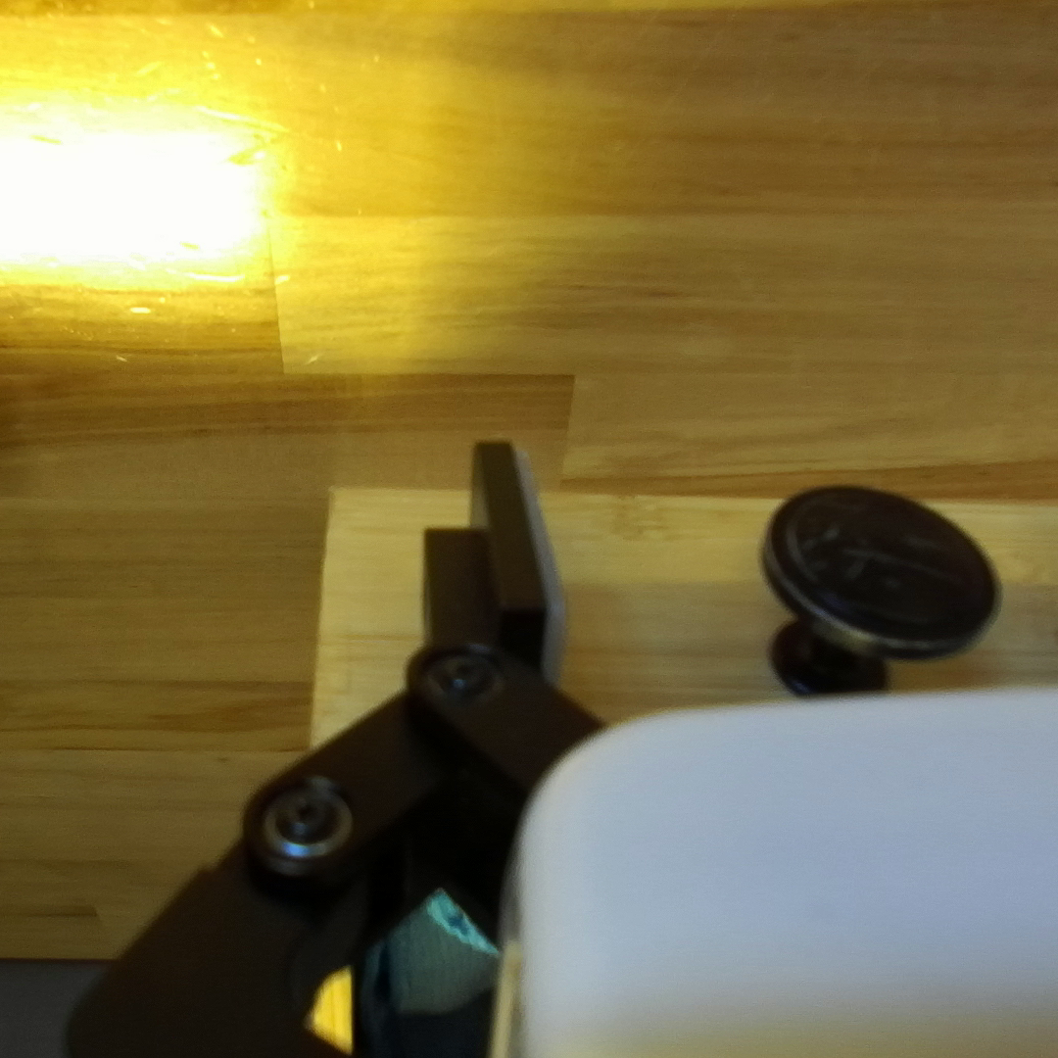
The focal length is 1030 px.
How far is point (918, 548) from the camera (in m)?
0.142
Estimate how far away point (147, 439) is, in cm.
29.0
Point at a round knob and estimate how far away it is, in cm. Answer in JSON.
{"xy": [880, 574], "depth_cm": 13.9}
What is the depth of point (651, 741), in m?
0.075
